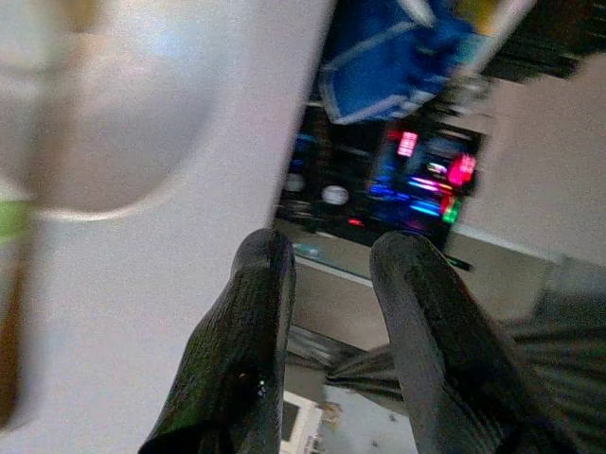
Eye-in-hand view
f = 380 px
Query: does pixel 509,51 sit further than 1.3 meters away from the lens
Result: no
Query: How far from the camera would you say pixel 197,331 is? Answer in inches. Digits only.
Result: 2.6
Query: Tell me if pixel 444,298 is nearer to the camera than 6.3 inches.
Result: yes
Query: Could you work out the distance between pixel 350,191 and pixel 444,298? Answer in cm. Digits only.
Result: 91.6
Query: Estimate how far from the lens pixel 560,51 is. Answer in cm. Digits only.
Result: 82.6
